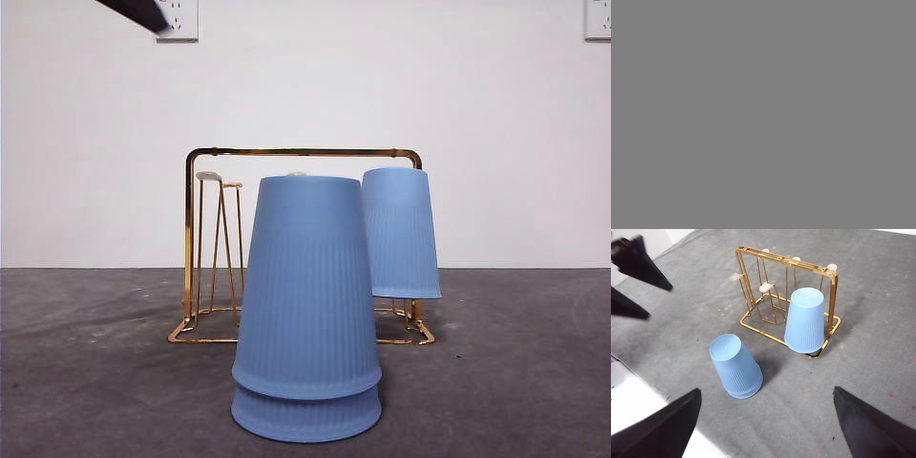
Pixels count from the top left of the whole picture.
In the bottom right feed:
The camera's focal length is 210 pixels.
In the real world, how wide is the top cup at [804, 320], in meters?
0.068
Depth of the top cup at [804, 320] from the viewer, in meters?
0.376
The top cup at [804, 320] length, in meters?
0.127
